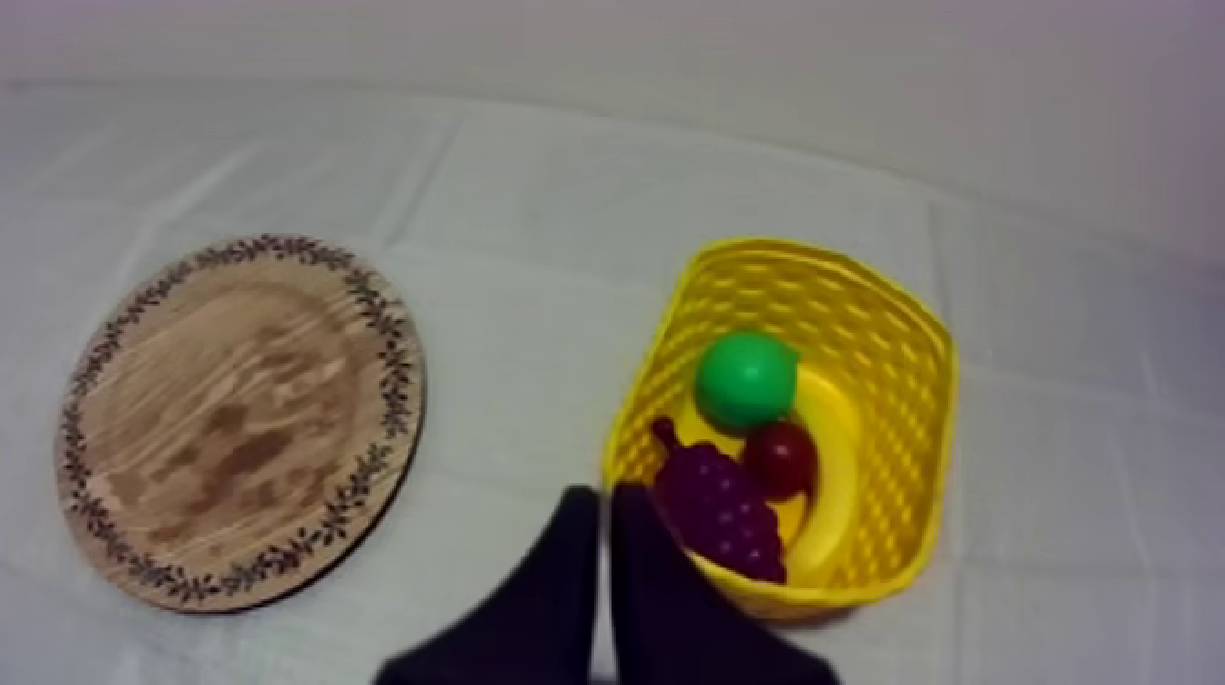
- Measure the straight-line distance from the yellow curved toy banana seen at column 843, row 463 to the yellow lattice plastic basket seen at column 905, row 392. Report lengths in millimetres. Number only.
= 62
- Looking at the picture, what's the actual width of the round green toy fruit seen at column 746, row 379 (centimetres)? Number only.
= 6.2
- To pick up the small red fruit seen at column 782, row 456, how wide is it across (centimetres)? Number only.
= 4.3
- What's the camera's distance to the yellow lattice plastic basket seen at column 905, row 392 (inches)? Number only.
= 17.2
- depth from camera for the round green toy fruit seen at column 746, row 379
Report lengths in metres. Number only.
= 0.425
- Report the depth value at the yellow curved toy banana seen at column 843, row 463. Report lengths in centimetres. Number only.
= 45.0
